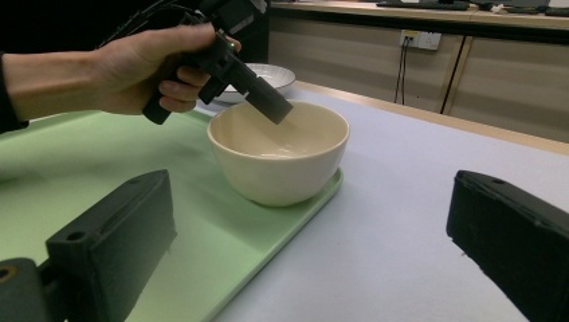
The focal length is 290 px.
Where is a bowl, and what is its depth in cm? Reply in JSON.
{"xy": [297, 145], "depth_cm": 30.8}
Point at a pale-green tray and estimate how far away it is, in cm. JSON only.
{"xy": [70, 157], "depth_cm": 32.0}
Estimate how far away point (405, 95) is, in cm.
150.3
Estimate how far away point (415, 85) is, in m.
1.453
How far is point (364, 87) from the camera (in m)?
1.611
